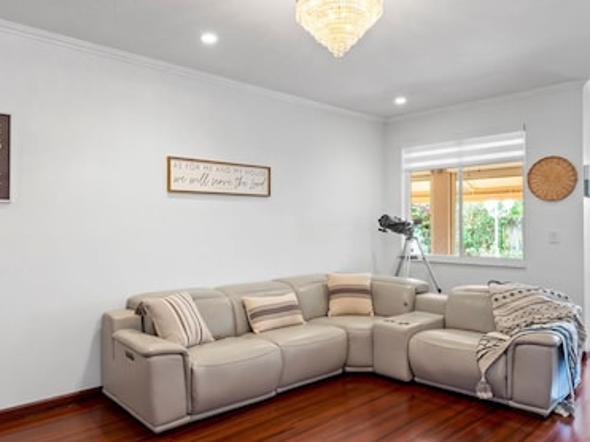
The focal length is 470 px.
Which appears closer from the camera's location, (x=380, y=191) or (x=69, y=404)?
(x=69, y=404)

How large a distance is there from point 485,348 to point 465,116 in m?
2.95

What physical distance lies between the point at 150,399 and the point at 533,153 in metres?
4.26

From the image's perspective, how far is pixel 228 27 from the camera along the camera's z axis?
10.9 ft

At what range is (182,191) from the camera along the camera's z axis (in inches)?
163

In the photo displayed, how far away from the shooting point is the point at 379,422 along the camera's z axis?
10.3 feet

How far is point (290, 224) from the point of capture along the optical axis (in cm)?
508

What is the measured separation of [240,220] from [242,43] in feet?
5.45

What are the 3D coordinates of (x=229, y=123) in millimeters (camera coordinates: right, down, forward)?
(-624, -924, 4531)

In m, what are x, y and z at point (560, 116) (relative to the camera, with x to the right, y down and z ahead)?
(2.59, -1.01, 4.69)

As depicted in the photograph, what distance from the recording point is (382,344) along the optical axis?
404 centimetres

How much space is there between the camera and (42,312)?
3.32 meters

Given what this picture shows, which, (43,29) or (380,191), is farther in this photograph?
(380,191)

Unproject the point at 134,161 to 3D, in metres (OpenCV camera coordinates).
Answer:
(-1.31, -0.48, 3.85)

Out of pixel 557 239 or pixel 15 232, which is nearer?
pixel 15 232

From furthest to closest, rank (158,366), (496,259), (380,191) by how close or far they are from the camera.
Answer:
(380,191) > (496,259) > (158,366)

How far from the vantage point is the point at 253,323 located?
403 cm

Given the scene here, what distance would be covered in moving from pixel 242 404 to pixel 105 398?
109 centimetres

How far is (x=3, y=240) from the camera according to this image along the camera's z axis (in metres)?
3.18

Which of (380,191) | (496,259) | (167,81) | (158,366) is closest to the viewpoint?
(158,366)

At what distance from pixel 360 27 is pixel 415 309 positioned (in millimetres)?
2893

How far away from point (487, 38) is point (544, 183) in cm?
191

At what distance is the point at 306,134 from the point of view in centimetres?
527
